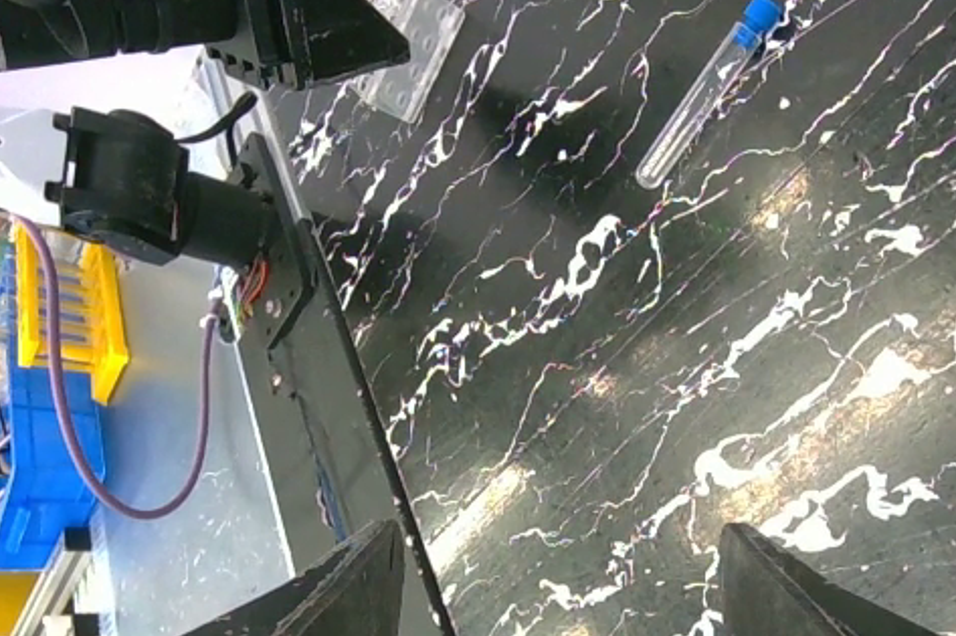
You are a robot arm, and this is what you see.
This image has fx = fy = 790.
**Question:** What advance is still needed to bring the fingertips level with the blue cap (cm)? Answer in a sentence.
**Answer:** To be level with the blue cap, the gripper must still advance 25.3 cm.

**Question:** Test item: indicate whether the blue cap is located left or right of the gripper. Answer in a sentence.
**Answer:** To center on the blue cap, the arm must translate right.

